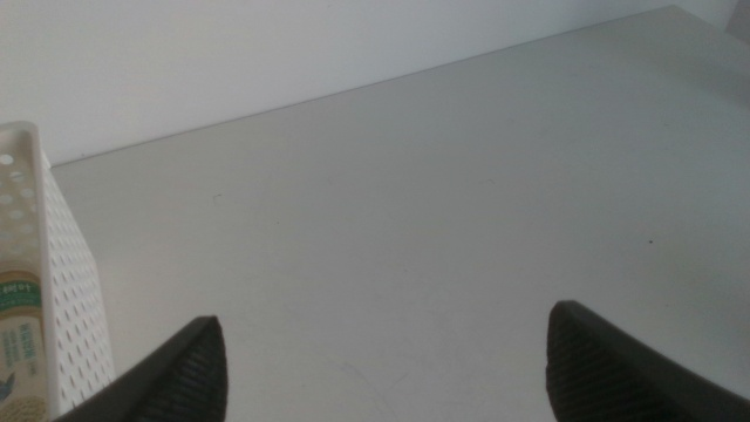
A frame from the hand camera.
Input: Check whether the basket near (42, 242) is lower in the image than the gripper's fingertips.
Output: no
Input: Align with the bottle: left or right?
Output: left
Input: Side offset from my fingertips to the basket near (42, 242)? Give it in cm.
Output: 19.7cm to the left
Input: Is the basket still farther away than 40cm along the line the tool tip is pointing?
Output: no
